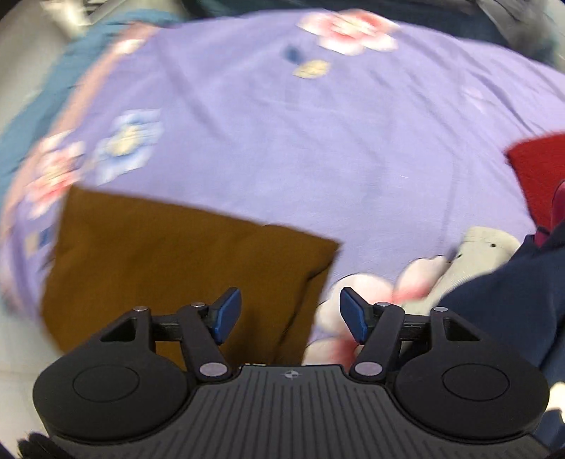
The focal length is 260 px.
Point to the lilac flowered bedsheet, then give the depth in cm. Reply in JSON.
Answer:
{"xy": [317, 117], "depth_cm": 31.7}

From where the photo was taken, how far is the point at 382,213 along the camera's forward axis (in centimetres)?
26.2

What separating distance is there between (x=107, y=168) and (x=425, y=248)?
1.596ft

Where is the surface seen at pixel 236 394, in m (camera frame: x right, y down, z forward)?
(-0.011, 0.036, 0.048)

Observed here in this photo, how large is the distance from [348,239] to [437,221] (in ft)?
0.322

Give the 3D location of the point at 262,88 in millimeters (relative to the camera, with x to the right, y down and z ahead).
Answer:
(-41, -208, 356)

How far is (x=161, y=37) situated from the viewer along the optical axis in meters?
0.513

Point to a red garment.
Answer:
[536,173]

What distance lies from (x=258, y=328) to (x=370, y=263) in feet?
0.406

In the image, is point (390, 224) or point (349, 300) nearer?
point (349, 300)

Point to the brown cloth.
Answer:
[169, 261]

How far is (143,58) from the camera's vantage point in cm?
47.8

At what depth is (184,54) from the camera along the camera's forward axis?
440mm

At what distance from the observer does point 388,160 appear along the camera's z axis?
0.916ft

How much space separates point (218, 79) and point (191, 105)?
6.5cm

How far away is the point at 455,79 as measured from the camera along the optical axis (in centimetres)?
29.4

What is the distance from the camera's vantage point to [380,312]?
93mm

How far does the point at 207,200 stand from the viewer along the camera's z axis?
0.306 metres

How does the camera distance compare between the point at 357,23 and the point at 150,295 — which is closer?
the point at 150,295

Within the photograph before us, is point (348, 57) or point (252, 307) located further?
point (348, 57)
